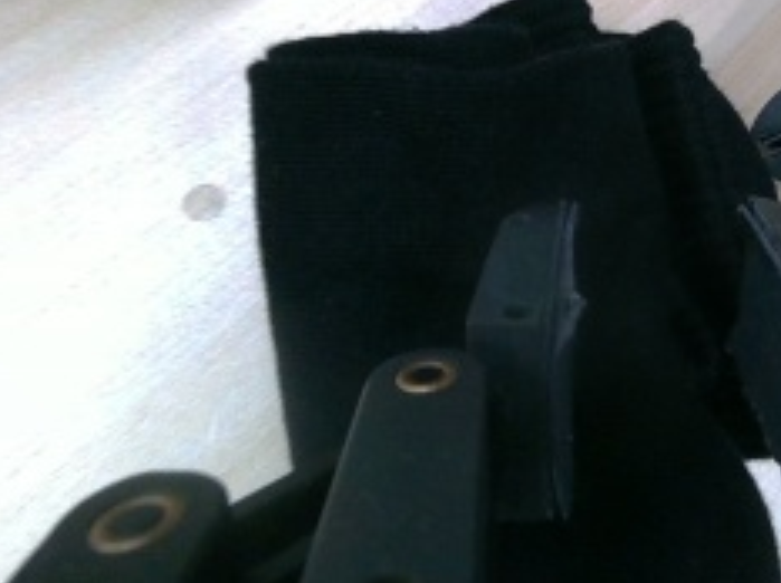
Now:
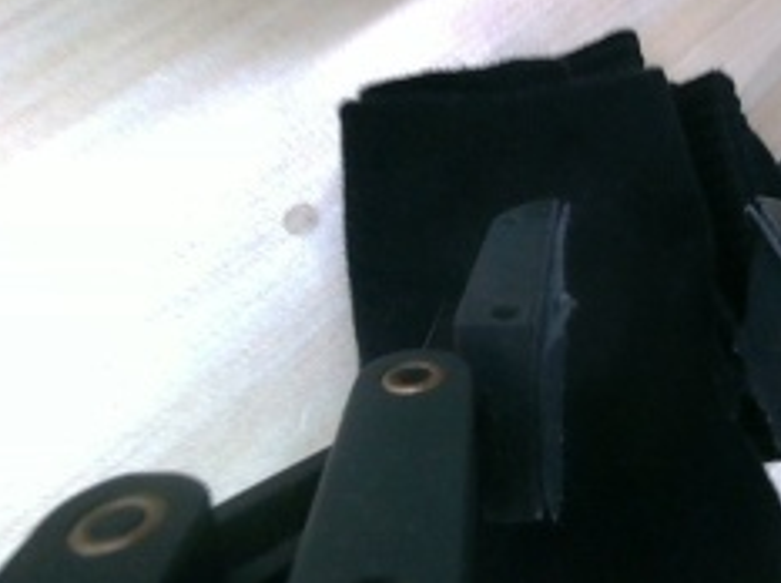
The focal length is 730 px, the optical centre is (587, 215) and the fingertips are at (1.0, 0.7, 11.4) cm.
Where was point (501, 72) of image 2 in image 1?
[444, 36]
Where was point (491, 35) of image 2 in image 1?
out of view
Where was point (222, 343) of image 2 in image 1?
[121, 342]
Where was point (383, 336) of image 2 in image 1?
[315, 332]
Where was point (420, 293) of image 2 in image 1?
[364, 284]
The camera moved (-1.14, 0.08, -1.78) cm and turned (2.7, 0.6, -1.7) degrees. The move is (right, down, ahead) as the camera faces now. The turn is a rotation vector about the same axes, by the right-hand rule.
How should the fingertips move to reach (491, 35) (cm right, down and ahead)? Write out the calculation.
Match in image 1: out of view, so can't triangulate
Depth ≈ 16.0 cm
Right of the camera = (x − centre x) × depth / focal length = (491 − 587) × 16.0 / 730 = -2.1 cm
Down from the camera = (y − centre y) × depth / focal length = (35 − 215) × 16.0 / 730 = -3.9 cm
From the fingertips = (right, down, depth) − fingertips = (-2.1, -3.9, 16.0) − (1.0, 0.7, 11.4) = (-3.1, -4.6, 4.6) cm
Would the fingertips close on that exact spot? no
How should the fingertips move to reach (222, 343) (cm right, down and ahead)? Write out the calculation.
Match in image 1: (121, 342)
Lens distortion: small
Without the rotation = (121, 342) rotated by (-2.7, -0.6, 1.7) degrees = (102, 364)
Parallax in x = 102 − 222 = -120 px
Pixels from centre = 102 − 587 = -485 px
Depth = (focal length × move right − pixels from centre × move ahead) / parallax = (730 × (-1.14) − (-485) × (-1.78)) / (-120) = (-832.2 − 863.3) / (-120) = -1695.5 / (-120) = 14.1 cm
Right of the camera = (x − centre x) × depth / focal length = (222 − 587) × 14.1 / 730 = -7.0 cm
Down from the camera = (y − centre y) × depth / focal length = (343 − 215) × 14.1 / 730 = 2.5 cm
From the fingertips = (right, down, depth) − fingertips = (-7.0, 2.5, 14.1) − (1.0, 0.7, 11.4) = (-8.0, 1.8, 2.7) cm
Would the fingertips close on that exact spot? no
